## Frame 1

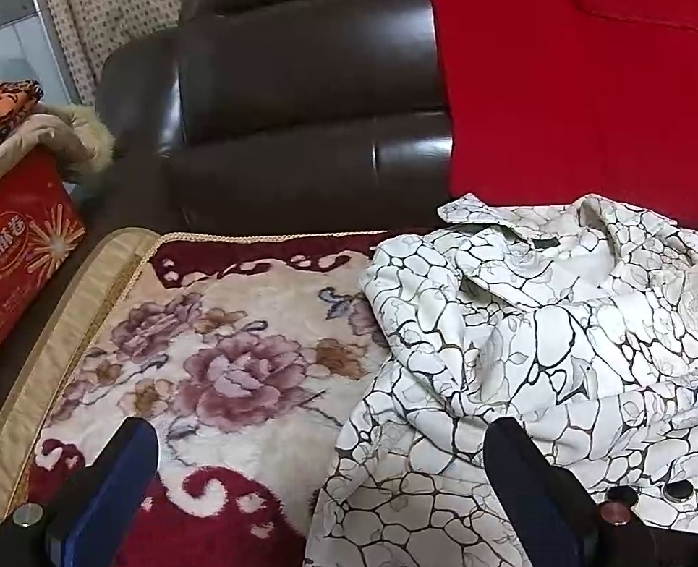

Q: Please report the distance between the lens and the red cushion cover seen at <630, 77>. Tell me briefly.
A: 515mm from the camera.
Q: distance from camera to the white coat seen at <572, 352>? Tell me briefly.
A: Somewhere near 284mm.
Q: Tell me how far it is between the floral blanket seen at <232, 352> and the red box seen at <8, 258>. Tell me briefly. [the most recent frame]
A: ~328mm
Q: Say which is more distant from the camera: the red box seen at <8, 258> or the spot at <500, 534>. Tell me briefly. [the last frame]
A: Farther: the red box seen at <8, 258>
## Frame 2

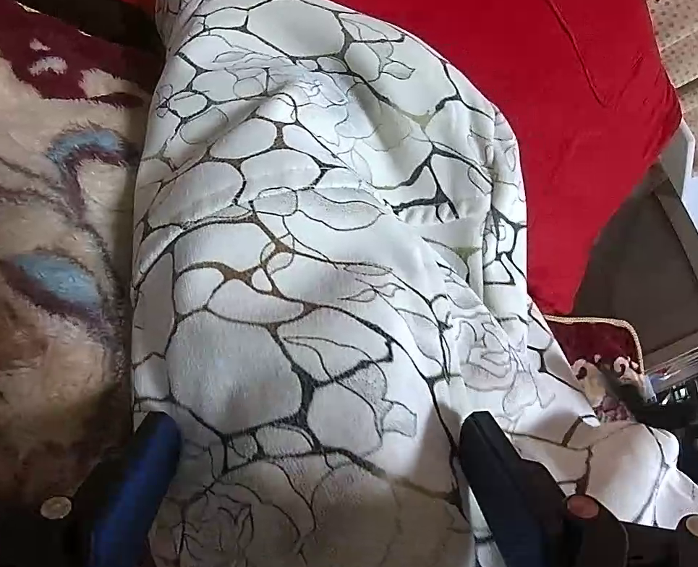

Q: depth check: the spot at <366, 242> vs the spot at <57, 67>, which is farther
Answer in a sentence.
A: The spot at <57, 67> is further away.
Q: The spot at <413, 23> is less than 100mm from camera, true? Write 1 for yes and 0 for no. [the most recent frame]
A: 0
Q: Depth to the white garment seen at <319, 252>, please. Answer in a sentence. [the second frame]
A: I'd estimate 119mm.
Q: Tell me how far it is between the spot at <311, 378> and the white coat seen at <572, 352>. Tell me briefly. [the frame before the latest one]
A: Around 221mm.
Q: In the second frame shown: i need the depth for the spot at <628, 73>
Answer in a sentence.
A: It's roughly 446mm from the lens.
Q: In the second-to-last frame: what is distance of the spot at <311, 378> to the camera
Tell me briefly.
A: 388mm, roughly.
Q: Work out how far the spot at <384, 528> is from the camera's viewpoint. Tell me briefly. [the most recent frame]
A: Depth: 90mm.
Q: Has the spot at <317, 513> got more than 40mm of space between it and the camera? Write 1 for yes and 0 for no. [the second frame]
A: 1
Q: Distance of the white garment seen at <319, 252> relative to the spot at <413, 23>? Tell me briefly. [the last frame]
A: Roughly 257mm in a straight line.
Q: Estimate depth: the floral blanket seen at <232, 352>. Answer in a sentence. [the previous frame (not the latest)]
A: It's about 438mm away.
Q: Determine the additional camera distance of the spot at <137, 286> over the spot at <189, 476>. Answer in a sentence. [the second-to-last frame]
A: The gap is 251mm.
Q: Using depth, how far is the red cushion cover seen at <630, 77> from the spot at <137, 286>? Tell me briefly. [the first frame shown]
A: Around 783mm.
